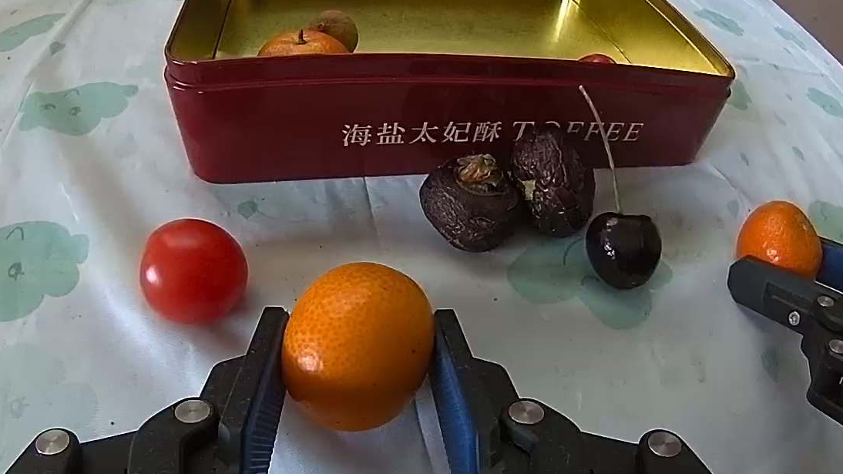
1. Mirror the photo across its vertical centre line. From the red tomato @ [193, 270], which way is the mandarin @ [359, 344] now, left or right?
Left
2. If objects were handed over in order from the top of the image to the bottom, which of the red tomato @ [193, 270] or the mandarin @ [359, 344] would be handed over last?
The mandarin
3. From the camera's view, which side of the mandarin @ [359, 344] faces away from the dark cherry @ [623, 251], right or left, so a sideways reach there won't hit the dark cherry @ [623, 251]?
Left
